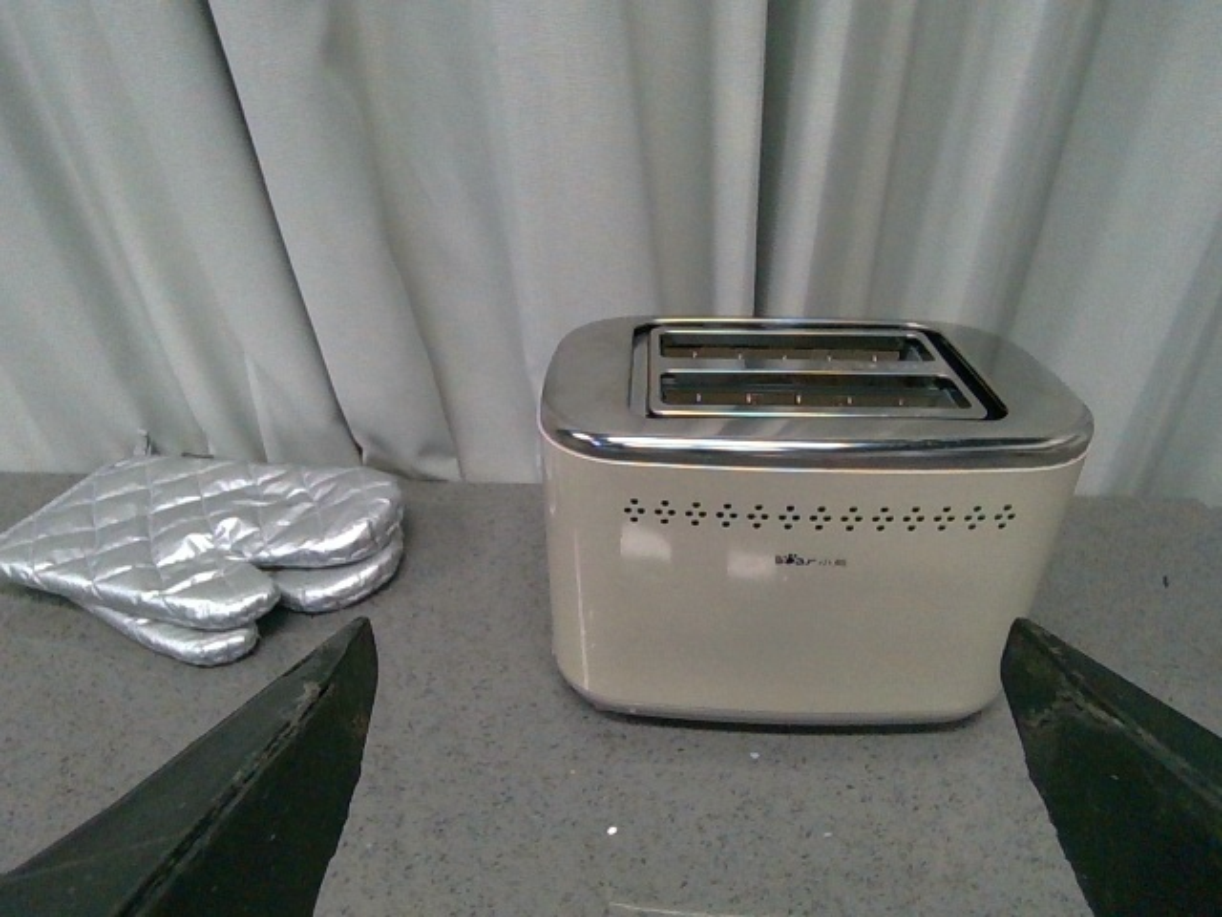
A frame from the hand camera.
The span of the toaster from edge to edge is 230 millimeters.
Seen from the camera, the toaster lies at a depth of 326 millimeters.
